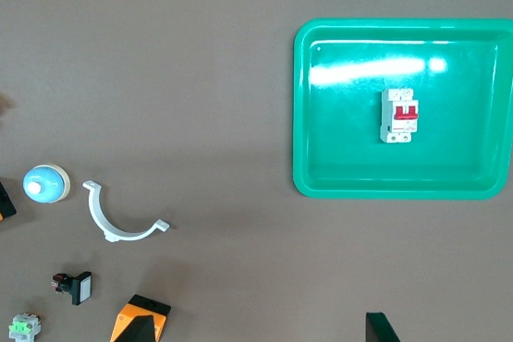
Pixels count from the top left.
* **the circuit breaker seen at 399,109 up/down from approach axis (gripper frame):** 13 cm up
* **the circuit breaker seen at 399,109 left/right of gripper:** right
* **fingertip plane to the circuit breaker seen at 399,109:** 35 cm
